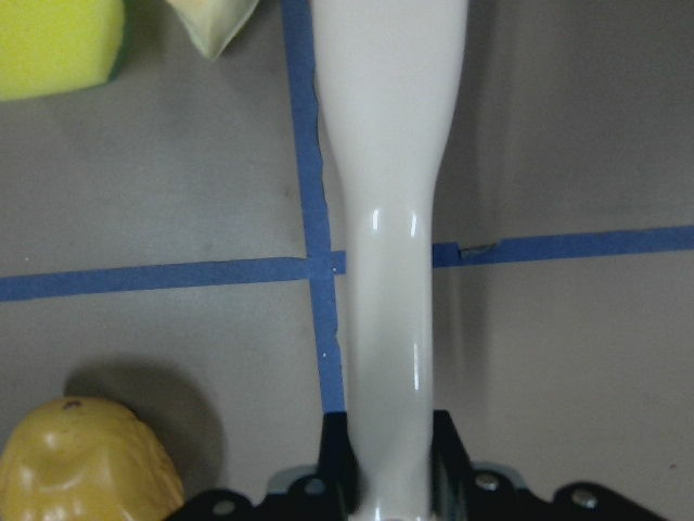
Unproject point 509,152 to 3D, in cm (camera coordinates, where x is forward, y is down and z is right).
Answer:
(18.5, -4.0, 5.9)

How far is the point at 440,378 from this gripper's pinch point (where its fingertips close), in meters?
0.060

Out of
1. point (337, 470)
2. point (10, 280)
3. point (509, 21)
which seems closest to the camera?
point (337, 470)

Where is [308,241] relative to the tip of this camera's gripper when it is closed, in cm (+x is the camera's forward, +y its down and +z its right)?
(3.5, -6.6, -2.8)

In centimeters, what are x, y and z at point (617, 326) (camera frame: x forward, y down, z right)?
(20.7, 2.6, 11.1)

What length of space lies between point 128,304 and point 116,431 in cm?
4.9

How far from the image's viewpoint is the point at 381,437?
12.8 centimetres

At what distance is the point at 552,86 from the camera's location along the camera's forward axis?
0.178 meters

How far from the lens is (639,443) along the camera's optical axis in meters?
0.224

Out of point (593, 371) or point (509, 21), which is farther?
point (593, 371)

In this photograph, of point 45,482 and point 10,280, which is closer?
point 45,482

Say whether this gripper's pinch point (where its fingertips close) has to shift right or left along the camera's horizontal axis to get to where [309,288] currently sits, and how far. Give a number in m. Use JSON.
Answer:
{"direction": "left", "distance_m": 0.028}

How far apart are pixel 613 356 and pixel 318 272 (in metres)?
0.128

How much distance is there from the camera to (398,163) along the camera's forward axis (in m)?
0.122

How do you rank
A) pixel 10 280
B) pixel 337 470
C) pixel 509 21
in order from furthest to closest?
pixel 10 280
pixel 509 21
pixel 337 470

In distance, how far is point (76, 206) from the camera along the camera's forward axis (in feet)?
0.625

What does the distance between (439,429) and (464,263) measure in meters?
0.074

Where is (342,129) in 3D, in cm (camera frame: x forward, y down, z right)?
(12.3, -3.2, -0.2)

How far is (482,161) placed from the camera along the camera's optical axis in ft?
0.610

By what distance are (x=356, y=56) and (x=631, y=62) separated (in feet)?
0.380

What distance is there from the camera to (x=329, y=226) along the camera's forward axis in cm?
19.3

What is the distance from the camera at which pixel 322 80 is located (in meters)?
0.123

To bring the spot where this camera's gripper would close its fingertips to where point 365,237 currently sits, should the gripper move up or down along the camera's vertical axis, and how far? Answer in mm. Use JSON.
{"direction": "up", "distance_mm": 64}

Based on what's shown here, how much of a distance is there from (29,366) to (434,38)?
0.204 metres

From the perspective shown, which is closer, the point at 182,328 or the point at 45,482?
the point at 45,482

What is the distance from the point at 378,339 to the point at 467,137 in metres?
0.093

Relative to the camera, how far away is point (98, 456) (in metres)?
0.177
